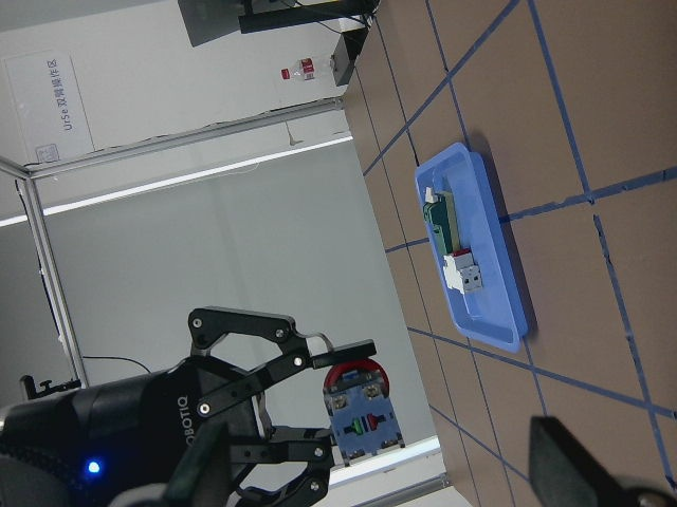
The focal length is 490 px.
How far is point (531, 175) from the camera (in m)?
0.63
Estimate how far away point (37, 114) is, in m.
2.34
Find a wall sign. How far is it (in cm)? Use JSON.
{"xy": [48, 106], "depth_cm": 235.2}
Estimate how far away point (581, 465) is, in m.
0.12
